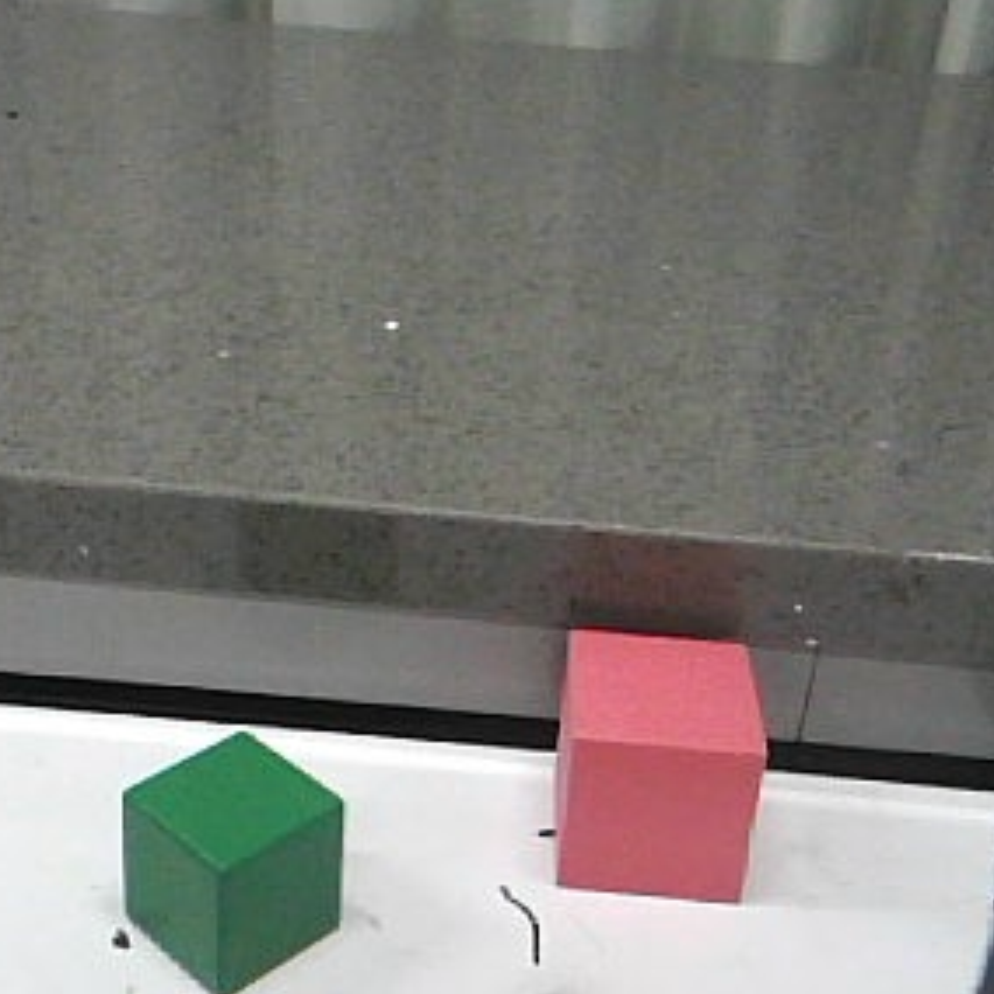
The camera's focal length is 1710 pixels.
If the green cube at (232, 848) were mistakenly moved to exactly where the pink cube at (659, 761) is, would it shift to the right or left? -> Right.
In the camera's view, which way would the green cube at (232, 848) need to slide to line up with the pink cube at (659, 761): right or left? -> Right.
